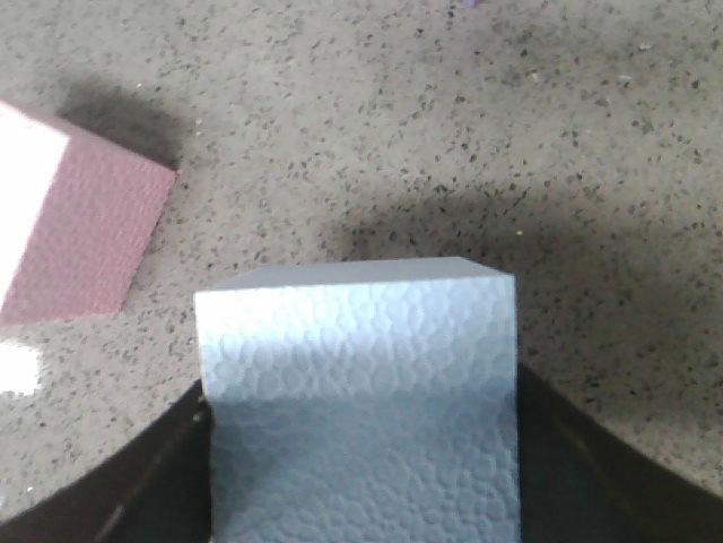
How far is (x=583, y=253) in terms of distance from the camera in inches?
7.36

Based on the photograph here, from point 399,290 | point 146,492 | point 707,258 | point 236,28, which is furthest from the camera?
point 236,28

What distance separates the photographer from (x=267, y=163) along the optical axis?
21.0 cm

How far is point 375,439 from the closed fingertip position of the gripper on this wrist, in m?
0.016

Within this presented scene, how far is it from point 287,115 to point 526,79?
8.7 centimetres

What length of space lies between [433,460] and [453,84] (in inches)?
5.48

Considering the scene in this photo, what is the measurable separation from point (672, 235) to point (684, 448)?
0.068 meters

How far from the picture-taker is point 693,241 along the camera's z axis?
181 mm

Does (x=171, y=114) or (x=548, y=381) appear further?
(x=171, y=114)

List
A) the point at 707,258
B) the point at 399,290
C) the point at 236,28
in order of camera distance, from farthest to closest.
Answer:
the point at 236,28 > the point at 707,258 > the point at 399,290

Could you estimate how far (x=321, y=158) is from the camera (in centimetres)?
20.6

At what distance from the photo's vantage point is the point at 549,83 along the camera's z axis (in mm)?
191

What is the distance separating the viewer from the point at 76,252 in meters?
0.180

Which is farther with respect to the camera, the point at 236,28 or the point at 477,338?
the point at 236,28

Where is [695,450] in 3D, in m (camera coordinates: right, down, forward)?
(0.107, 0.061, 0.178)

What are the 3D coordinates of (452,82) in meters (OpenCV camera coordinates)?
(0.033, -0.062, 0.198)

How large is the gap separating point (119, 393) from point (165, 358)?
24mm

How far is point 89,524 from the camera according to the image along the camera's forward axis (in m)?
0.067

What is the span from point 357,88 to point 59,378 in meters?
0.163

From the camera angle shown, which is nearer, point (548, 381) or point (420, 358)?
point (420, 358)

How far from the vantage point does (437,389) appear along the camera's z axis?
0.100 meters

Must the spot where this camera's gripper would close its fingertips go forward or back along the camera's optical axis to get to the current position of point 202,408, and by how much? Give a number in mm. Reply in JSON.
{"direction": "back", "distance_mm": 18}

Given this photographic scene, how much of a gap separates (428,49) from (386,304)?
0.131 m

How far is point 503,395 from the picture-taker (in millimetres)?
101

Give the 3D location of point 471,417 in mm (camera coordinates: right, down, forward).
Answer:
(20, 29, 101)

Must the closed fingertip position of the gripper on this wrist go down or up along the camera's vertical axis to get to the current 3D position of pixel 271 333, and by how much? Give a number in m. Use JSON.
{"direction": "up", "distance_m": 0.019}

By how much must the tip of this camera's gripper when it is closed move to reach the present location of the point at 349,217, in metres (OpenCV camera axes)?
(-0.006, -0.047, 0.086)
